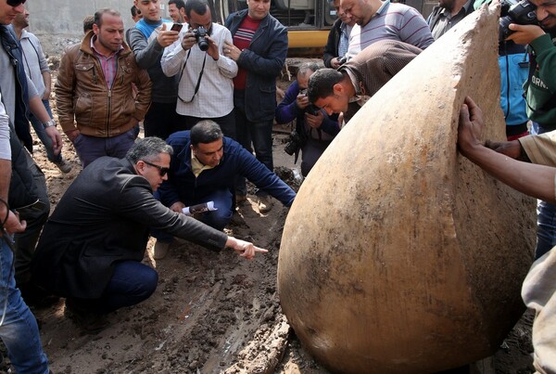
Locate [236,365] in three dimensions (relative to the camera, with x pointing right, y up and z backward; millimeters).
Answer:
(-250, -1078, -2973)

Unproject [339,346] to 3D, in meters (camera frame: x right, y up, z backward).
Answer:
(0.32, -0.82, -2.51)

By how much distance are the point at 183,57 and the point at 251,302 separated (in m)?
2.39

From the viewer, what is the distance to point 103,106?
4328 mm

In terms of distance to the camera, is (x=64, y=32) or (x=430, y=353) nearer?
(x=430, y=353)

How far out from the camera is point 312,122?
468 centimetres

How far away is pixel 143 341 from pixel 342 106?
6.83 ft

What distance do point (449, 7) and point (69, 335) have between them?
415cm

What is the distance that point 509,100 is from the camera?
12.1 ft

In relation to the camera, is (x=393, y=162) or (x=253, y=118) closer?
(x=393, y=162)

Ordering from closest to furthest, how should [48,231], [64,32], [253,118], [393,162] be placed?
1. [393,162]
2. [48,231]
3. [253,118]
4. [64,32]

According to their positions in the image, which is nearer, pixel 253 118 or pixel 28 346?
pixel 28 346

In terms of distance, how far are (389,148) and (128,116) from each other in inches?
119

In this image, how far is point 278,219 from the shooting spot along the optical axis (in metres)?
4.99

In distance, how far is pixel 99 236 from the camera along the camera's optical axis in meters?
3.38

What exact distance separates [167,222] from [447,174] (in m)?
1.91

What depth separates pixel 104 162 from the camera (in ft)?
11.2

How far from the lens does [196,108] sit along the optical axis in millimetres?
4793

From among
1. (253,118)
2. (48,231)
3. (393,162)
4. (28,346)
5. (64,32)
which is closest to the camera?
(393,162)

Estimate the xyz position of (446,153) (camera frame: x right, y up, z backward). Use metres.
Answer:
(0.71, 0.14, -2.08)

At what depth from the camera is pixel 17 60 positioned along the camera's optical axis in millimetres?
3389

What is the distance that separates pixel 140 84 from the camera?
182 inches

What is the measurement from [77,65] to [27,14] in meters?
1.23
